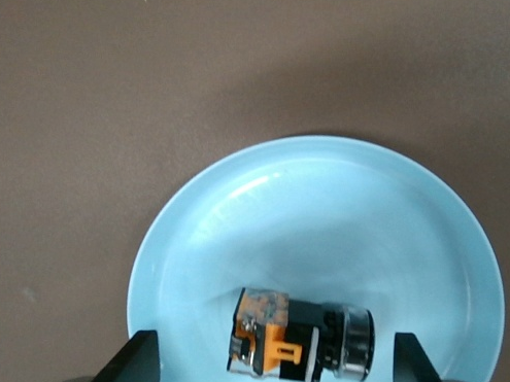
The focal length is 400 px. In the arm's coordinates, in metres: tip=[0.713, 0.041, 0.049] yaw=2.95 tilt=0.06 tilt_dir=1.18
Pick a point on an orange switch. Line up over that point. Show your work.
Orange switch: pixel (300, 342)
Where the gripper would land: (278, 339)
Error right in the image ≈ 0.009 m
Error up in the image ≈ -0.001 m
Image right, in the arm's axes = (cos(yaw), sin(yaw)) = (cos(2.95), sin(2.95)) = (-0.982, 0.190)
Image up, in the arm's axes = (-sin(yaw), cos(yaw)) = (-0.190, -0.982)
Move = error right × image right + error up × image up = 0.009 × (-0.982, 0.190) + (-0.001) × (-0.190, -0.982) = (-0.009, 0.003) m
Target = tip + move = (0.713, 0.041) + (-0.009, 0.003) = (0.704, 0.044) m
Length of the move = √((-0.009)² + 0.003²) = 0.009 m
Lined up before moving (within 0.02 m)? 0.009 < 0.02, so yes
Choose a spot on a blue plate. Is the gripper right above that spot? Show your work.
Blue plate: pixel (308, 164)
Where the gripper would land: (278, 339)
Error right in the image ≈ 0.015 m
Error up in the image ≈ 0.076 m
Image right, in the arm's axes = (cos(yaw), sin(yaw)) = (cos(2.95), sin(2.95)) = (-0.982, 0.190)
Image up, in the arm's axes = (-sin(yaw), cos(yaw)) = (-0.190, -0.982)
Move = error right × image right + error up × image up = 0.015 × (-0.982, 0.190) + 0.076 × (-0.190, -0.982) = (-0.029, -0.072) m
Target = tip + move = (0.713, 0.041) + (-0.029, -0.072) = (0.684, -0.031) m
Length of the move = √((-0.029)² + (-0.072)²) = 0.078 m
Lined up (within 0.02 m)? 0.078 ≥ 0.02, so no
